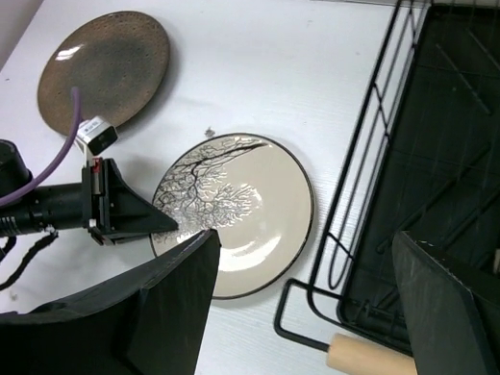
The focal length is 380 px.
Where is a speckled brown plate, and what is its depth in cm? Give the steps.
Position in the image: (113, 57)
Opposite edges: (47, 124), (159, 24)
Size in pixels = √((159 − 47)² + (124 − 24)²) = 150 px
Physical size ≈ 24.6 cm
Depth = focal length × physical size / size in pixels = 380 × 24.6 / 150 = 62.3 cm
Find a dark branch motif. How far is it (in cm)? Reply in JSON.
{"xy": [193, 195], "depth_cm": 50.7}
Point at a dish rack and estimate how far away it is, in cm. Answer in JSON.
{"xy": [487, 35], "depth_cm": 47.0}
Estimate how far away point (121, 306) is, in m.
0.08
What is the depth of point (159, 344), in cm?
9.2
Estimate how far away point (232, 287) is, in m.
0.46
